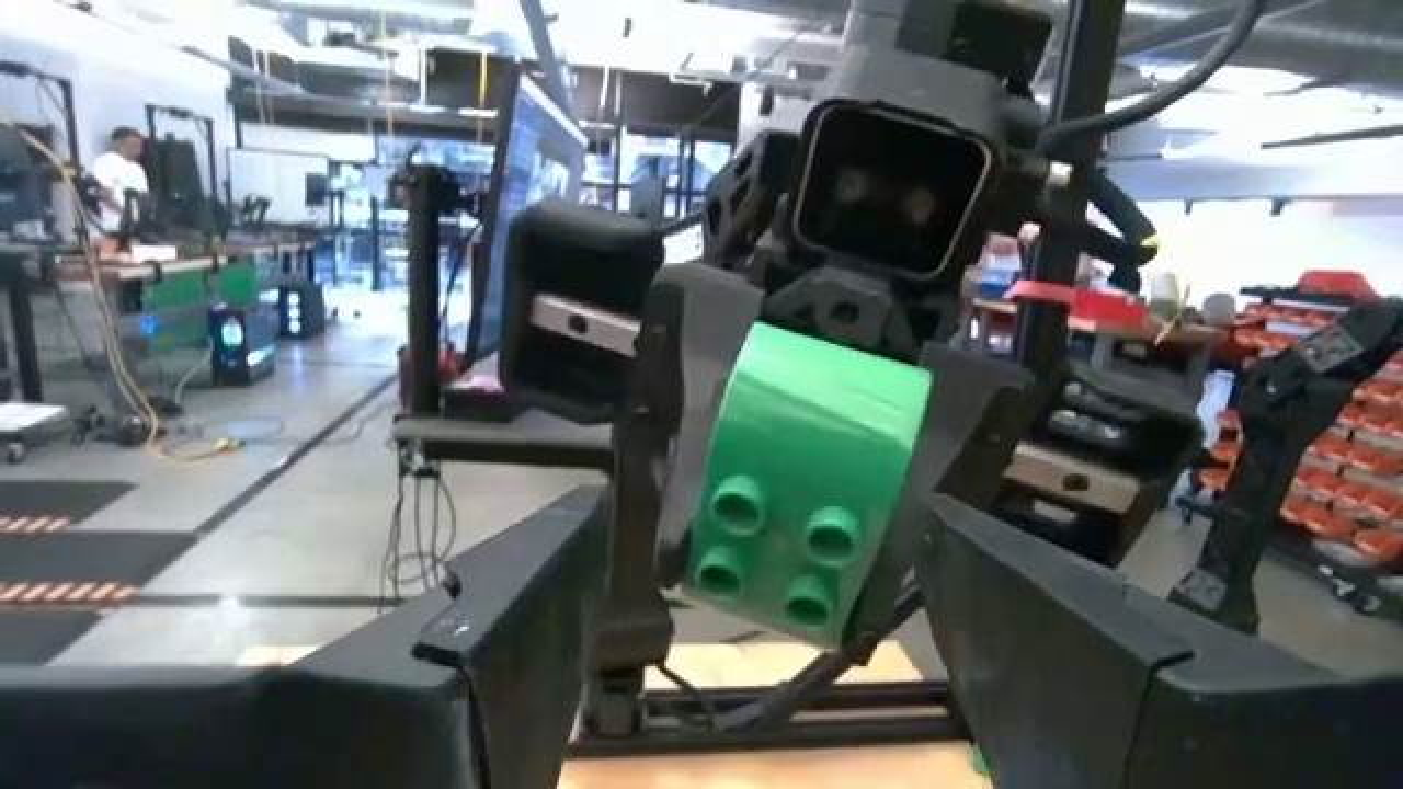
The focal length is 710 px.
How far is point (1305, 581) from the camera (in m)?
2.775
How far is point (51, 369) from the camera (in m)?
3.606
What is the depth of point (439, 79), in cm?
498.1
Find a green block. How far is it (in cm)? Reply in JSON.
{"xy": [825, 402], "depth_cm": 11.7}
